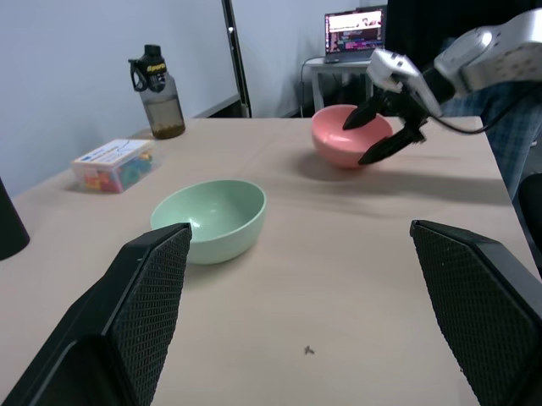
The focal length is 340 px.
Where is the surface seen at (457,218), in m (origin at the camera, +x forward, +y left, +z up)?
(0.386, -0.212, -0.015)

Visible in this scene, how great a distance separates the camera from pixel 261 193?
0.386 meters

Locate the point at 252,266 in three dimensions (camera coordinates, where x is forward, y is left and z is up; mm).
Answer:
(361, 22, -66)

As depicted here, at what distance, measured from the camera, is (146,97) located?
0.767 metres

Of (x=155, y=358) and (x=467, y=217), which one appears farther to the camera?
(x=467, y=217)

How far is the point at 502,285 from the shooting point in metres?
0.065

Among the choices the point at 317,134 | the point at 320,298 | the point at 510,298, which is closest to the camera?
the point at 510,298

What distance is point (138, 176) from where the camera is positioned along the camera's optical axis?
61.7 cm

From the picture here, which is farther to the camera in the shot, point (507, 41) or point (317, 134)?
point (317, 134)

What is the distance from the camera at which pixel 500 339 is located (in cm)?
6.5

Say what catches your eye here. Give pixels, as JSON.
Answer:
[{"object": "small white side table", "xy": [318, 91]}, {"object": "lit screen", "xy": [354, 30]}]

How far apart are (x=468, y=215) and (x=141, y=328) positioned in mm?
409

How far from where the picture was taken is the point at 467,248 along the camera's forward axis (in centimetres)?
7.5

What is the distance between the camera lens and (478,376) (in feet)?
0.233

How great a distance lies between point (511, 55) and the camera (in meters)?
0.357

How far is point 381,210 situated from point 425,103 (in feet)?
0.452

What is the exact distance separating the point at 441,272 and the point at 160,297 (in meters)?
0.071
